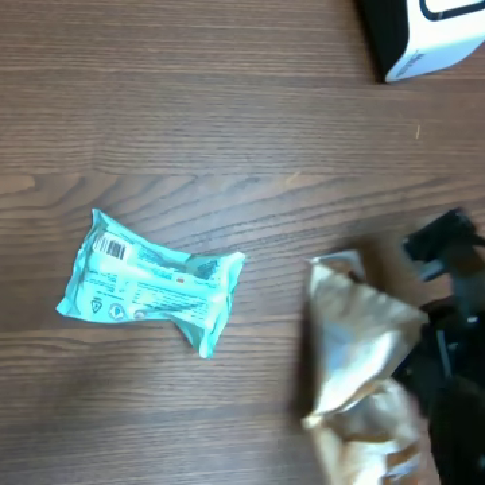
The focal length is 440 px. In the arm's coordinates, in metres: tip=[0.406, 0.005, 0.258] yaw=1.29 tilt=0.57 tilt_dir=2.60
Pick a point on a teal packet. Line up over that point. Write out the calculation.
Teal packet: at (139, 282)
Spot straight below the gripper: (141, 318)
Offset right in the image ≈ -0.001 m
Offset up in the image ≈ 0.027 m
Image right, in the arm's axes = (cos(yaw), sin(yaw)) = (cos(1.29), sin(1.29)) = (0.277, 0.961)
Image up, in the arm's axes = (-sin(yaw), cos(yaw)) = (-0.961, 0.277)
Move = offset right · image right + offset up · image up = -0.001 · (0.277, 0.961) + 0.027 · (-0.961, 0.277) = (-0.026, 0.007) m
New position = tip + move = (0.406, 0.005) + (-0.026, 0.007) = (0.380, 0.012) m
Length of the move = √((-0.026)² + 0.007²) = 0.027 m
Lined up already (within 0.02 m)? 0.027 ≥ 0.02, so no
